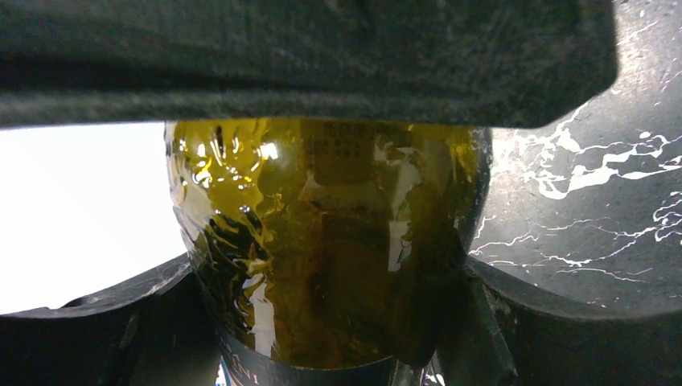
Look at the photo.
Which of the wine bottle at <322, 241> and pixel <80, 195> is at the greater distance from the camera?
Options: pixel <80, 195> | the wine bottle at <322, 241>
pixel <80, 195>
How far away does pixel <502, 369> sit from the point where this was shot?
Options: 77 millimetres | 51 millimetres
77 millimetres
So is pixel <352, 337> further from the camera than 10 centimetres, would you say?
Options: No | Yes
No
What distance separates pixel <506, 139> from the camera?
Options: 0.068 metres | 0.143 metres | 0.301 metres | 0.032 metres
0.301 metres
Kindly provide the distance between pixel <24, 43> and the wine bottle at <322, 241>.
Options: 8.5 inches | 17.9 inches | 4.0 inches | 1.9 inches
1.9 inches
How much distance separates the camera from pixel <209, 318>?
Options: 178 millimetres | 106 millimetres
106 millimetres
